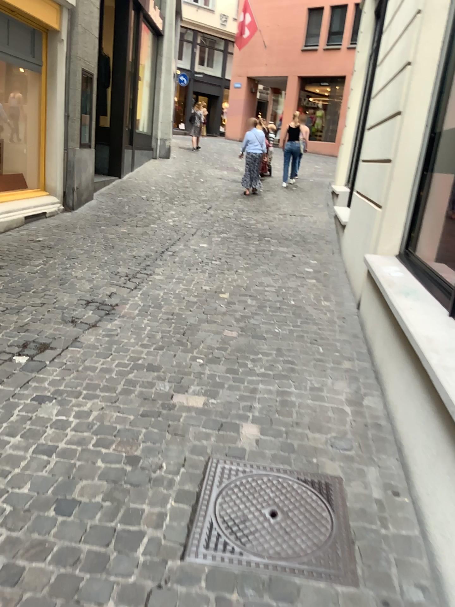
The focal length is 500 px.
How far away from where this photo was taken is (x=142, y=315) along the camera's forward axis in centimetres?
390

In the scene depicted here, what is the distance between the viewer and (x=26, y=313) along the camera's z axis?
377cm

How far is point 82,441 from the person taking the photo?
229 centimetres

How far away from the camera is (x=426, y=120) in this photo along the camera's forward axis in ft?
13.0

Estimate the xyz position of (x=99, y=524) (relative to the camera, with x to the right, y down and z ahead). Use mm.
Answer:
(-460, 822, 1824)

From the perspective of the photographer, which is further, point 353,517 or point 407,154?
point 407,154

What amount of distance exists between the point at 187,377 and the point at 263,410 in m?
0.54

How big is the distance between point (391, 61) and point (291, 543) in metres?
4.05

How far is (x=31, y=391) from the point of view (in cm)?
270

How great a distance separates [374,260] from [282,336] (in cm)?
94

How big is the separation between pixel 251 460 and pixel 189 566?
0.66 metres

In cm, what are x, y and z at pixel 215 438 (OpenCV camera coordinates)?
(-5, 67, 240)

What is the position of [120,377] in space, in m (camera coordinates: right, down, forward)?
(-0.61, 0.47, 2.93)

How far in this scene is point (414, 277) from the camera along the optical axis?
3523 mm

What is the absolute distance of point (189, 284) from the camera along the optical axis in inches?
186

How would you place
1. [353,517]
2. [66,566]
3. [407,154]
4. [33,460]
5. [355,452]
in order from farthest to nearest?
1. [407,154]
2. [355,452]
3. [33,460]
4. [353,517]
5. [66,566]

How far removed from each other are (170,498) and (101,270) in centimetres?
330

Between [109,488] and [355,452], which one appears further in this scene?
[355,452]

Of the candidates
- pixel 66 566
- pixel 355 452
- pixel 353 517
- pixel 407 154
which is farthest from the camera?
pixel 407 154

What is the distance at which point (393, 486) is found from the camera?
2.18 m

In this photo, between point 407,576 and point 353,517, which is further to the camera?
point 353,517

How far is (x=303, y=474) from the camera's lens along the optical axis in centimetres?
222

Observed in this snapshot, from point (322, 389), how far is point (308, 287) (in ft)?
6.71
